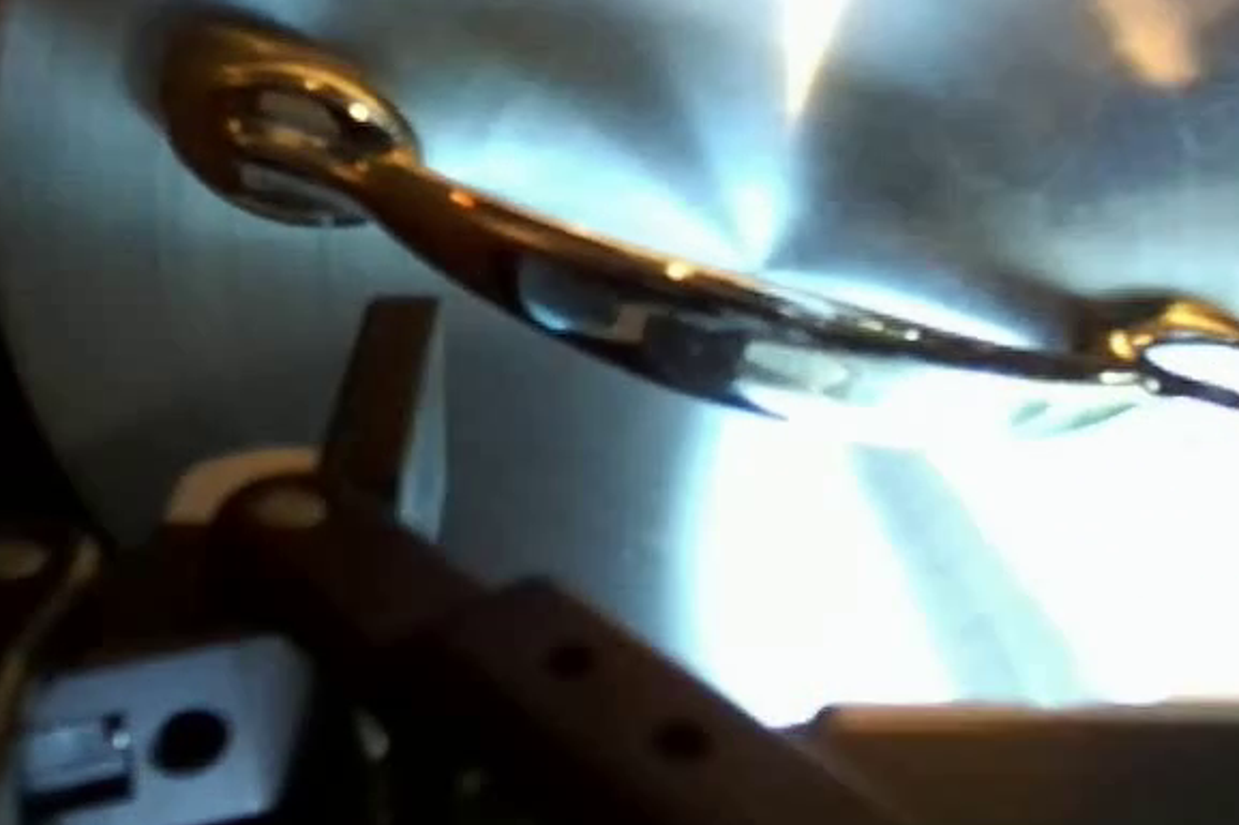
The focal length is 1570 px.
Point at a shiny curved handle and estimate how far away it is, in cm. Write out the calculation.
Position in the image: (286, 133)
Endpoints: (166, 120), (1135, 404)
Size in pixels = √((1135 − 166)² + (404 − 120)²) = 1010 px
Physical size ≈ 11.8 cm
Depth = focal length × physical size / size in pixels = 1570 × 11.8 / 1010 = 18.3 cm
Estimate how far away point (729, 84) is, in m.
0.18
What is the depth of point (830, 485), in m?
0.20
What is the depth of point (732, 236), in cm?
18.3
